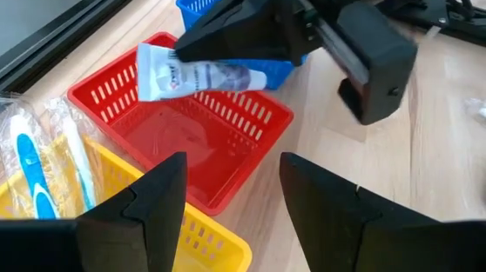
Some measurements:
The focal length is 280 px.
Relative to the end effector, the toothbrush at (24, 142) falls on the left.
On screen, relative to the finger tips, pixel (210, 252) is lower.
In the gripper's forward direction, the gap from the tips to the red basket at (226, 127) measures 16.9 cm.
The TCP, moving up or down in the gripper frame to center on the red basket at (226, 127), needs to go 5.0 cm down.
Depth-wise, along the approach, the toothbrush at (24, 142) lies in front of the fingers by 6.8 cm.
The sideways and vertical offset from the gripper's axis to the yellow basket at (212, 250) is 0.9 cm left and 9.5 cm down.
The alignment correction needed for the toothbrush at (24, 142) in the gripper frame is 13.0 cm left and 2.2 cm down.
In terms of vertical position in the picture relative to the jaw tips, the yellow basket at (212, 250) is further down.
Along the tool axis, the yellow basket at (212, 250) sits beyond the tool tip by 5.3 cm.
